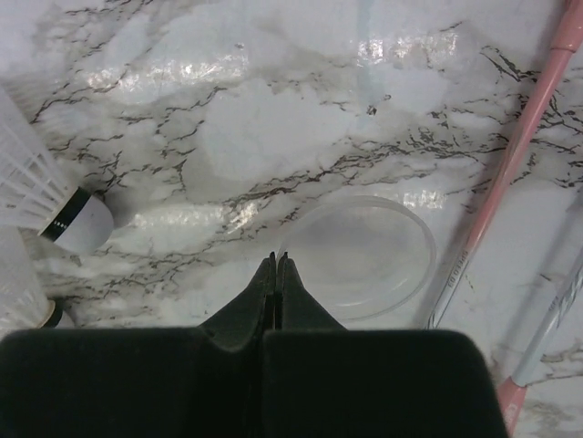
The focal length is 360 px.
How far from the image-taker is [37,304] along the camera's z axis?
173mm

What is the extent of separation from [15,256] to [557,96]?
0.798 feet

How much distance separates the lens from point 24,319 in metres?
0.169

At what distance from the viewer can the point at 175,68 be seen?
0.484ft

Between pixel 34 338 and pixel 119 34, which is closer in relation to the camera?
pixel 34 338

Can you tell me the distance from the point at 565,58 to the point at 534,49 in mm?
12

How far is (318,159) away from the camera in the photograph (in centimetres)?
15.9

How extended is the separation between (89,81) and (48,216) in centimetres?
6.0

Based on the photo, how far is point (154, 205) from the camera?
171 mm

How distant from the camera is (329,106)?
0.150m

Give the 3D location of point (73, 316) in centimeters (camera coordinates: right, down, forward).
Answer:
(-12.4, 5.4, 20.0)

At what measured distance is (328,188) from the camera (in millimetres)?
164

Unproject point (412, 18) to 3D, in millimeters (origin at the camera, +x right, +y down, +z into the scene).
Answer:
(46, -78, 136)

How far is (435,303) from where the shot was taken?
185 mm

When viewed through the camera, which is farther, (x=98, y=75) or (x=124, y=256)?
(x=124, y=256)

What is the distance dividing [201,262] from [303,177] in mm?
68

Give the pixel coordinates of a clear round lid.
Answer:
[373, 260]
